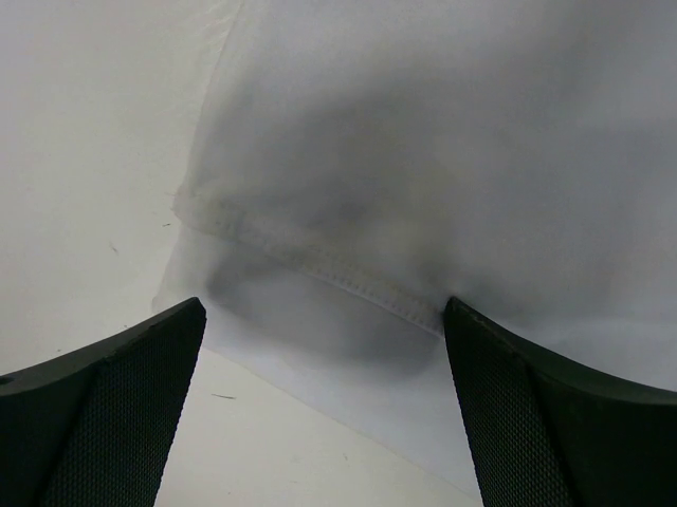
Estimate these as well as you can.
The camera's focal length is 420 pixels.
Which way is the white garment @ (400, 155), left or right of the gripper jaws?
Right
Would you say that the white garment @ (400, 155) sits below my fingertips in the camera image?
No
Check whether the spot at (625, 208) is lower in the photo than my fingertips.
No
